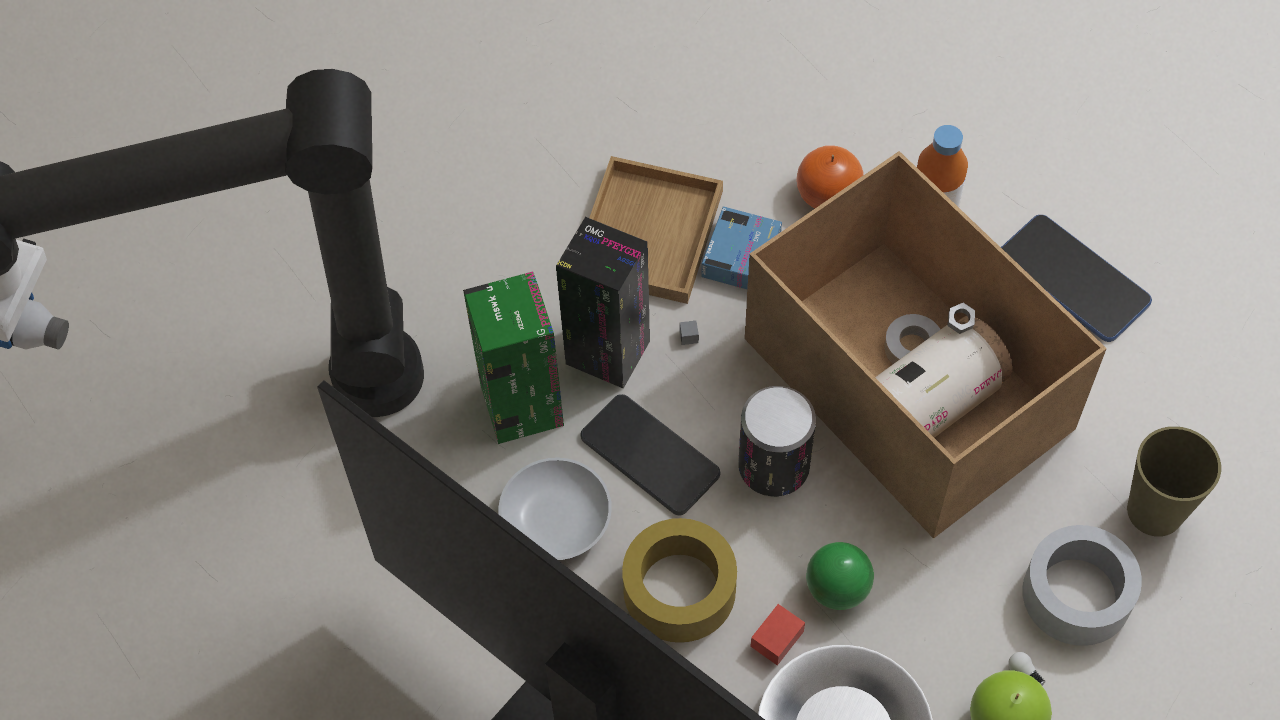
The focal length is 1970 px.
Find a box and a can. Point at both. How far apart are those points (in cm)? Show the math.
Box: pixel (736, 245), depth ≈ 213.6 cm
Can: pixel (776, 440), depth ≈ 192.8 cm
Gap across the image ≈ 20.5 cm
Depth gap = 213.6 - 192.8 = 20.8 cm
Total distance = √(gap across the image² + depth gap²) = √(20.5² + 20.8²) = 29.2 cm
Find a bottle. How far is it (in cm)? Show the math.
Location: (39, 328)
Opposite edges: (19, 320), (64, 341)
Apparent span = √((64 - 19)² + (341 - 320)²) = 50 px
Physical span ≈ 4.7 cm
Depth = focal length × physical span / apparent span = 1970 × 4.7 / 50 = 185.2 cm
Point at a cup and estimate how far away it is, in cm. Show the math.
Location: (1174, 475)
Opposite edges: (1129, 518), (1203, 437)
Apparent span = √((1203 - 1129)² + (518 - 437)²) = 110 px
Physical span ≈ 11.2 cm
Depth = focal length × physical span / apparent span = 1970 × 11.2 / 110 = 200.6 cm
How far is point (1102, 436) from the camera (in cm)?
204.7
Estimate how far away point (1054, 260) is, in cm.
214.4
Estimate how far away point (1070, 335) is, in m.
1.939
